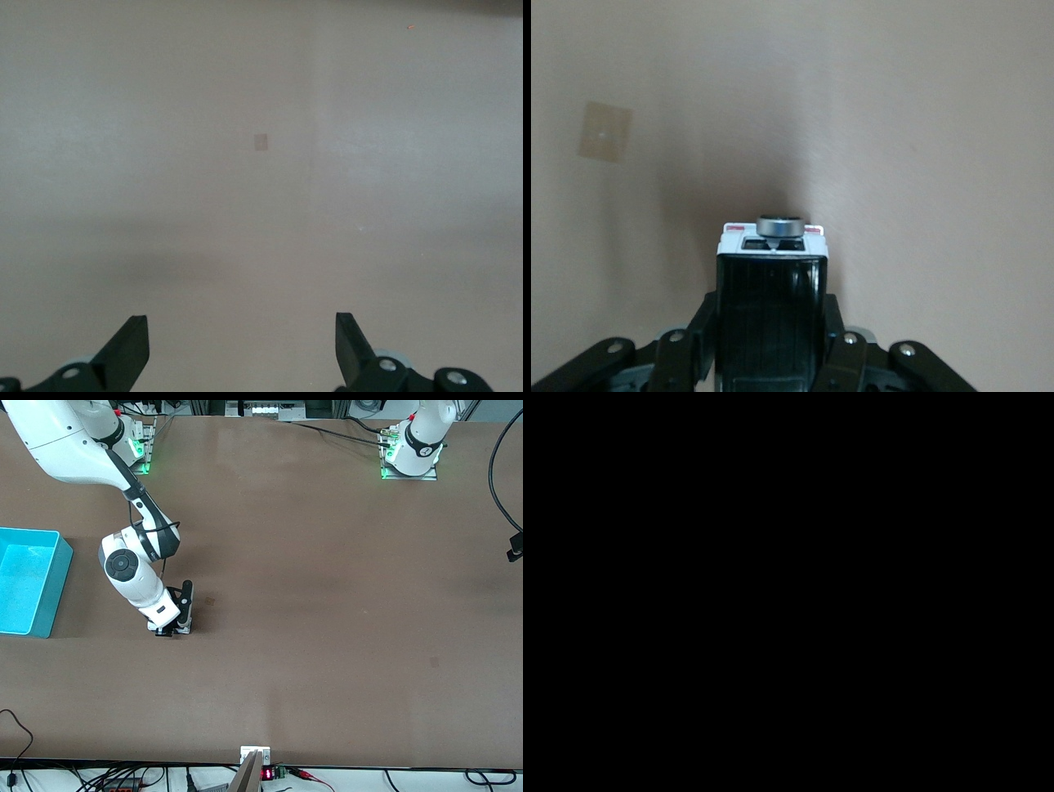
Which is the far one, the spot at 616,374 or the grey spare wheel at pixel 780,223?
grey spare wheel at pixel 780,223
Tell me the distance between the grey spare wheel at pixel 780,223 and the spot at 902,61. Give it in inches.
4.7
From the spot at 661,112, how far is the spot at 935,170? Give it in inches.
6.1
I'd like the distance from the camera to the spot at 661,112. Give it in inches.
6.5
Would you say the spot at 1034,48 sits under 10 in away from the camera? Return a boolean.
True
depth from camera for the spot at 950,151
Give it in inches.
7.2
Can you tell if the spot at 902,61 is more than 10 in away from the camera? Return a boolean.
False
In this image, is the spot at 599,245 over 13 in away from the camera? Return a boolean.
False
